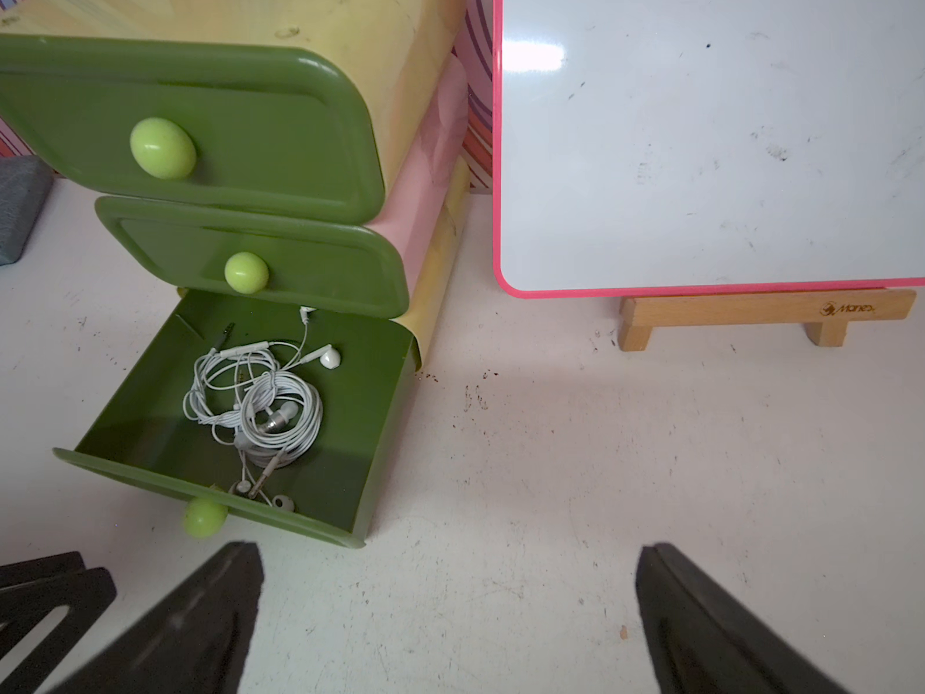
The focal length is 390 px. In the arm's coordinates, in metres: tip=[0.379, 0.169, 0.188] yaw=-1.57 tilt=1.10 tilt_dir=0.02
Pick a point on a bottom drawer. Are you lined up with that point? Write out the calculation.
Bottom drawer: at (145, 447)
Where the gripper would land if lowered vertically: (467, 619)
Error right in the image: about -0.243 m
Error up in the image: about 0.099 m
Image right, in the arm's axes = (cos(yaw), sin(yaw)) = (cos(-1.57), sin(-1.57)) = (0.001, -1.000)
Image up, in the arm's axes = (-sin(yaw), cos(yaw)) = (1.000, 0.001)
Move = error right * image right + error up * image up = -0.243 * (0.001, -1.000) + 0.099 * (1.000, 0.001) = (0.099, 0.243) m
Target = tip + move = (0.379, 0.169) + (0.099, 0.243) = (0.478, 0.412) m
Distance to move = sqrt(0.099^2 + 0.243^2) = 0.262 m
Lined up (within 0.02 m)? 0.262 >= 0.02, so no
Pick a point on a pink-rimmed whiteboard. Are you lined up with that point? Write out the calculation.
Pink-rimmed whiteboard: at (775, 140)
Where the gripper would land if lowered vertically: (467, 619)
Error right in the image: about 0.206 m
Error up in the image: about 0.237 m
Image right, in the arm's axes = (cos(yaw), sin(yaw)) = (cos(-1.57), sin(-1.57)) = (0.001, -1.000)
Image up, in the arm's axes = (-sin(yaw), cos(yaw)) = (1.000, 0.001)
Move = error right * image right + error up * image up = 0.206 * (0.001, -1.000) + 0.237 * (1.000, 0.001) = (0.237, -0.206) m
Target = tip + move = (0.379, 0.169) + (0.237, -0.206) = (0.616, -0.037) m
Distance to move = sqrt(0.237^2 + (-0.206)^2) = 0.314 m
Lined up (within 0.02 m)? 0.314 >= 0.02, so no
